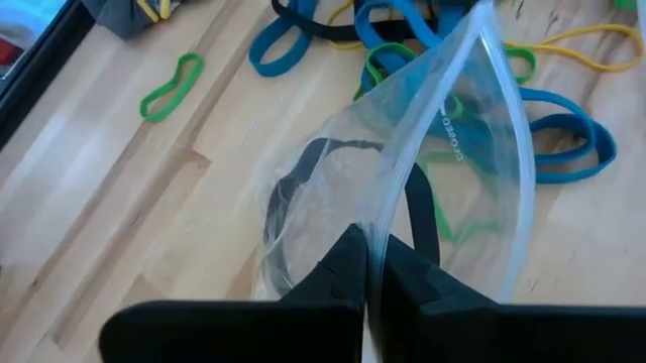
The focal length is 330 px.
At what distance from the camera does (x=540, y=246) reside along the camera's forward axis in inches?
7.19

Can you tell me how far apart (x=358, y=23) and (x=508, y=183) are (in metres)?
0.141

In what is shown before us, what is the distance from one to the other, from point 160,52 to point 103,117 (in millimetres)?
81

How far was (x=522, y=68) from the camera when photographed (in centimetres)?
21.2

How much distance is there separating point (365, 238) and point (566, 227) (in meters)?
0.153

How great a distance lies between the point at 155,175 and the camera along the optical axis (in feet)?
0.879

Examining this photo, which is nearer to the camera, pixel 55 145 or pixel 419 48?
pixel 419 48

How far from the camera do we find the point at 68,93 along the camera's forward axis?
0.326m

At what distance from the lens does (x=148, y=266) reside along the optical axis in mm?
247

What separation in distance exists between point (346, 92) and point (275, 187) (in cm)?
8.8

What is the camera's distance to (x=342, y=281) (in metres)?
0.066

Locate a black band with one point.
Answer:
(291,190)

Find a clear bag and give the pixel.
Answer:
(444,151)

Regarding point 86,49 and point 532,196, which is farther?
point 86,49

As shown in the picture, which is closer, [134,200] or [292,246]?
[292,246]

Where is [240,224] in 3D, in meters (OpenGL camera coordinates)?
(-0.062, -0.029, -0.236)

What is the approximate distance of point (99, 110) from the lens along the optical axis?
0.307 metres

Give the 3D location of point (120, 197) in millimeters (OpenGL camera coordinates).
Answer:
(-172, -11, -272)

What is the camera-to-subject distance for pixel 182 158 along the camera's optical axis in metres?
0.266
